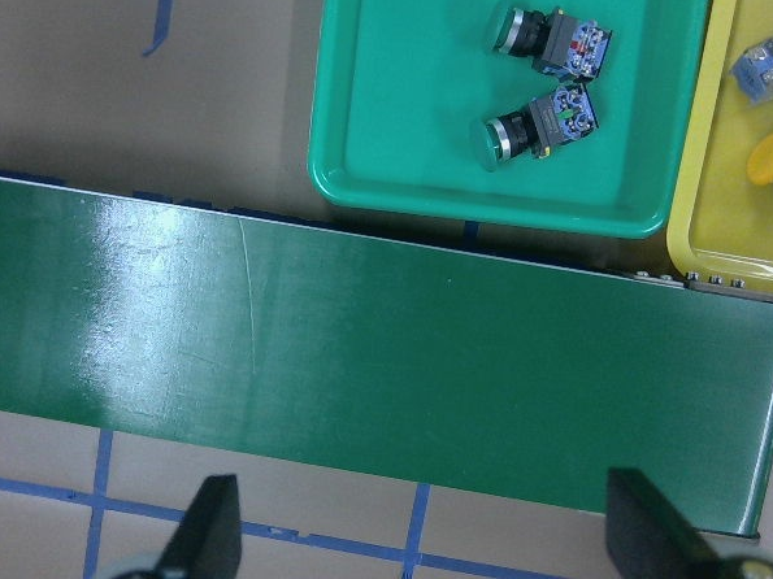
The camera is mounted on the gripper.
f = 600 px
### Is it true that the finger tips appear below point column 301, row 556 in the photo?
no

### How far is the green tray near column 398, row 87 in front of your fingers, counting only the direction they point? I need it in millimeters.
around 290 mm

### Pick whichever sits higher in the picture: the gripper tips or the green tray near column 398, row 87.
the green tray near column 398, row 87

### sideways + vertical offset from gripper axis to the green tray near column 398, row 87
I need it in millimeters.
right by 4 mm, up by 155 mm

